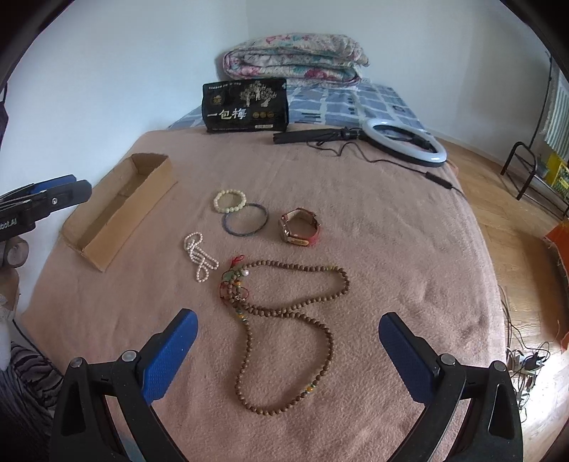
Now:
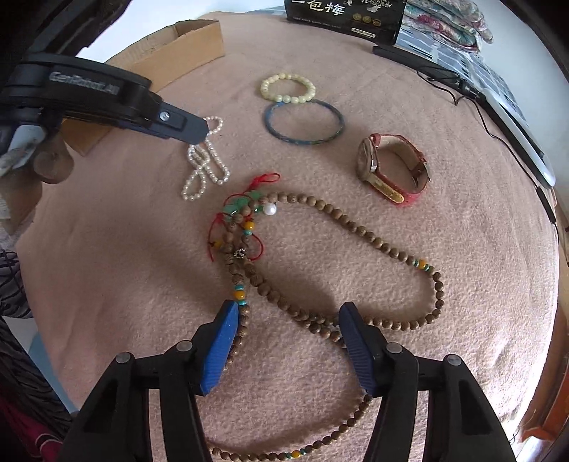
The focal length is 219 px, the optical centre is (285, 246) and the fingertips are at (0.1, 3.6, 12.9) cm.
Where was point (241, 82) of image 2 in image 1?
[200, 204]
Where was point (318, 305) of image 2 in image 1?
[283, 305]
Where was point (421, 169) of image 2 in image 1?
[315, 221]
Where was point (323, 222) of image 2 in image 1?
[272, 269]
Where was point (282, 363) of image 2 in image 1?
[279, 339]
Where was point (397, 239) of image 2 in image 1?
[312, 262]
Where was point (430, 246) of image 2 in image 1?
[333, 257]
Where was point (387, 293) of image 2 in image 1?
[317, 288]
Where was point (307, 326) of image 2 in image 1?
[282, 316]
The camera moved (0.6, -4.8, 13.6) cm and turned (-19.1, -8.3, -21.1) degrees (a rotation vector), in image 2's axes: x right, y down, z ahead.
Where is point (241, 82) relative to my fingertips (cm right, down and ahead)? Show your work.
In image 1: (200, 204)
Lens distortion: too large to triangulate
Depth ≈ 19.3 cm
Right of the camera ≈ -5.0 cm
Down from the camera ≈ -18.6 cm
Offset = (right, down, depth) − fingertips = (-5.0, -18.6, 19.3) − (0.1, 3.6, 12.9) = (-5.1, -22.2, 6.4) cm
Is that point where the fingertips would close? no
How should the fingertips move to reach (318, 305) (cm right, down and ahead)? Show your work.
In image 1: (283, 305)
Lens distortion: small
With the camera's turn undone = (283, 305) rotated by (19.1, 8.3, 21.1) degrees = (307, 233)
Disparity in y = 233 − 305 = -72 px
Pixels from centre = 233 − 246 = -13 px
Depth = (focal length × move down − pixels from centre × move ahead) ÷ disparity = (219 × (-4.8) − (-13) × 13.6) ÷ (-72) = (-1051.2 − (-176.8)) ÷ (-72) = -874.4 ÷ (-72) = 12.1 cm
Right of the camera = (x − centre x) × depth ÷ focal length = (318 − 285) × 12.1 ÷ 219 = 1.8 cm
Down from the camera = (y − centre y) × depth ÷ focal length = (305 − 246) × 12.1 ÷ 219 = 3.3 cm
Offset = (right, down, depth) − fingertips = (1.8, 3.3, 12.1) − (0.1, 3.6, 12.9) = (1.7, -0.3, -0.8) cm
Is that point where the fingertips would close? yes
